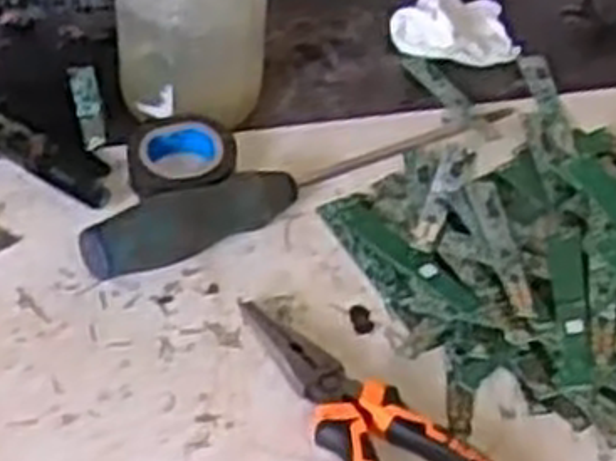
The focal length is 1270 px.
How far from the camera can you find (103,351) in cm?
53.4

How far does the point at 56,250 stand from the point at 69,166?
0.146 ft

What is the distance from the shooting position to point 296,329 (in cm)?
55.6

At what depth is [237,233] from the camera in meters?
0.58

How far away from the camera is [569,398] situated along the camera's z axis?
1.765 ft

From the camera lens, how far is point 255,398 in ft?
1.73

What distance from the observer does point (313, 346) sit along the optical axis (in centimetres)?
53.8

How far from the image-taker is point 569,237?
579 millimetres

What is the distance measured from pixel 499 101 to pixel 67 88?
0.23 m

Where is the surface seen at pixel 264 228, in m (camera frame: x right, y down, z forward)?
(-0.020, -0.001, 0.592)

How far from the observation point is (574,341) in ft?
1.75

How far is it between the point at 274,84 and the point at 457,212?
14.0 centimetres

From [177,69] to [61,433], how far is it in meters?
0.19

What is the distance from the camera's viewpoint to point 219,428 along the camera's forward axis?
51.5 centimetres

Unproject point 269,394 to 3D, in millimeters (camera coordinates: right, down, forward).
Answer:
(-16, 69, 529)

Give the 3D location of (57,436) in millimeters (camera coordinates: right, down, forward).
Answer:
(-100, 82, 502)

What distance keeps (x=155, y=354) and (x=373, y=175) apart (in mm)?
152

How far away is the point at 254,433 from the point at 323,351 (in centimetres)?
4.7
